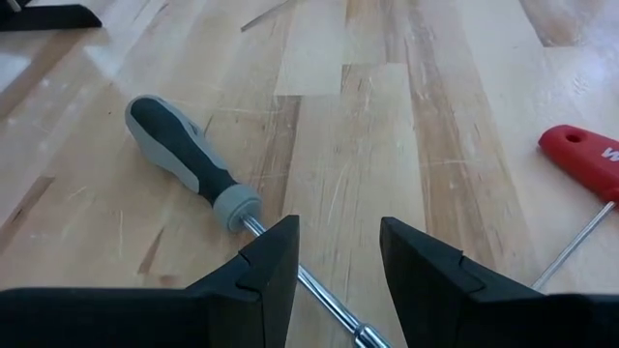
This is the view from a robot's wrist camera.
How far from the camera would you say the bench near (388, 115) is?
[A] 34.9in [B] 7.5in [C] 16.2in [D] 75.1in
[B]
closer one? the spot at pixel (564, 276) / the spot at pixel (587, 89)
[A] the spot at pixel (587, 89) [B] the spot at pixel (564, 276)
[B]
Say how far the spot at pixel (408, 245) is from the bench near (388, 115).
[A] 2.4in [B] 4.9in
[B]
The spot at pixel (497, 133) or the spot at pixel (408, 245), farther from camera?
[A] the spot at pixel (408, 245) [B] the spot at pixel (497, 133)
[B]
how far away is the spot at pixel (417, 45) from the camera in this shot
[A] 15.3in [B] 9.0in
[B]
